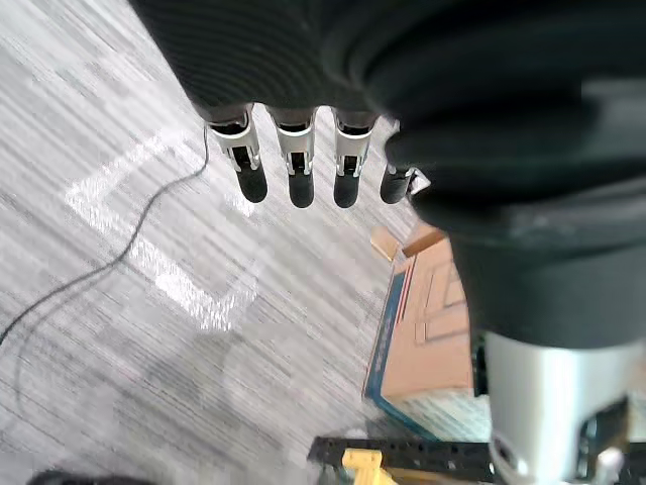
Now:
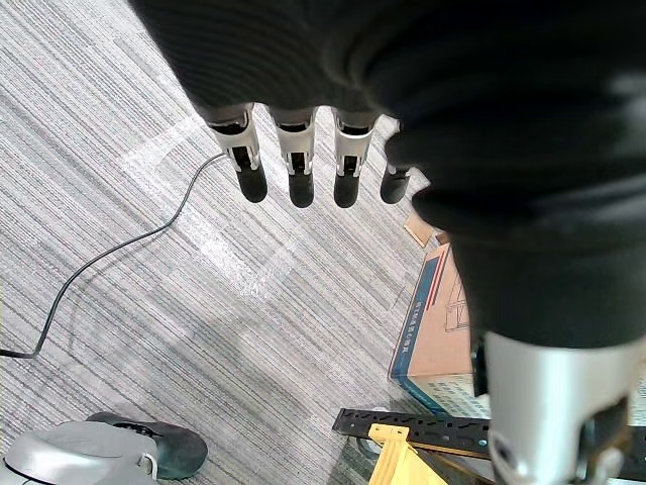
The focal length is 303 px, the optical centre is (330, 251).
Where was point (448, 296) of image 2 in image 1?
[416, 311]
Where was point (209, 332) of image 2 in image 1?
[167, 371]
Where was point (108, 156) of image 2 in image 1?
[49, 191]
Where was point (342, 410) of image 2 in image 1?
[316, 438]
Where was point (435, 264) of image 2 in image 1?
[402, 278]
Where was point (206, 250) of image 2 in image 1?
[161, 282]
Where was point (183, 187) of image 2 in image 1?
[134, 218]
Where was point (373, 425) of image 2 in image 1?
[346, 454]
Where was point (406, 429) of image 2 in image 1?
[379, 456]
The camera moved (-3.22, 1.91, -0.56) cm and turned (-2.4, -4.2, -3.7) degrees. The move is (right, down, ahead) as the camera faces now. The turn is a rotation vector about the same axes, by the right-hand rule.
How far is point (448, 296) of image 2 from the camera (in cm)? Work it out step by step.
Match in image 1: (416, 311)
Lens distortion: small
Corrected for the turn = (416, 311) rotated by (2.4, 4.2, 3.7) degrees = (436, 305)
Disparity in x = 436 − 448 = -12 px
Pixels from centre = 436 − 330 = 106 px
Depth = (focal length × move right − pixels from centre × move ahead) / disparity = (303 × (-3.22) − 106 × (-0.56)) / (-12) = (-975.66 − (-59.36)) / (-12) = -916.3 / (-12) = 76.4 cm
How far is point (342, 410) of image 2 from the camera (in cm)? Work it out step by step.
Match in image 1: (316, 438)
Lens distortion: small
Corrected for the turn = (316, 438) rotated by (2.4, 4.2, 3.7) degrees = (327, 420)
Disparity in x = 327 − 342 = -15 px
Pixels from centre = 327 − 330 = -3 px
Depth = (focal length × move right − pixels from centre × move ahead) / disparity = (303 × (-3.22) − (-3) × (-0.56)) / (-15) = (-975.66 − 1.68) / (-15) = -977.34 / (-15) = 65.2 cm
